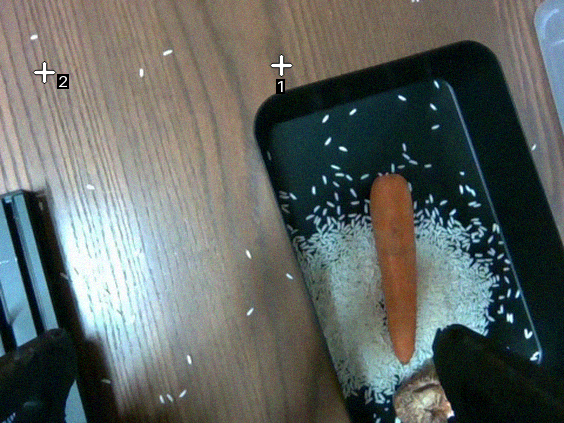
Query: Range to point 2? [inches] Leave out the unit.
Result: 9.9
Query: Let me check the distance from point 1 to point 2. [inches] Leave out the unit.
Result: 6.6
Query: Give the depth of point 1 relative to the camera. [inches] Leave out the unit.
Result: 11.2
